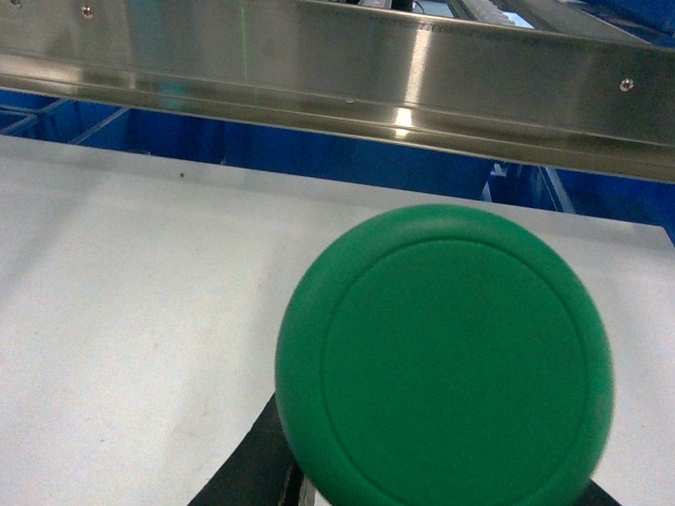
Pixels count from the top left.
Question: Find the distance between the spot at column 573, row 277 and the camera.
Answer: 65 millimeters

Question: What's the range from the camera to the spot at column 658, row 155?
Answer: 374 millimeters

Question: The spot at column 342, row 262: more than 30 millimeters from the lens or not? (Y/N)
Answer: Y

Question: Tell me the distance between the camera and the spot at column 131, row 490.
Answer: 249 millimeters

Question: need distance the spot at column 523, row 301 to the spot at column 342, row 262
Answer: 27 millimeters

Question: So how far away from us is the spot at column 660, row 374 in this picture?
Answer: 329 millimeters

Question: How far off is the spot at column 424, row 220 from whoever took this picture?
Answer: 63 millimeters

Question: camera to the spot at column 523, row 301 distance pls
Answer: 60 millimeters

